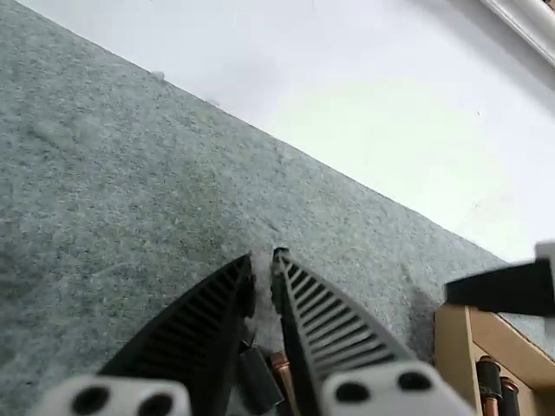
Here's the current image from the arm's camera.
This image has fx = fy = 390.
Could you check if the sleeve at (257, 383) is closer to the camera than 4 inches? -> no
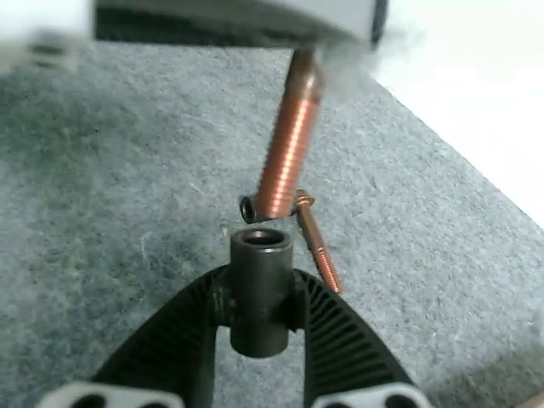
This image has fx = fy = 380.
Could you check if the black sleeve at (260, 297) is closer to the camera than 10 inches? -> yes
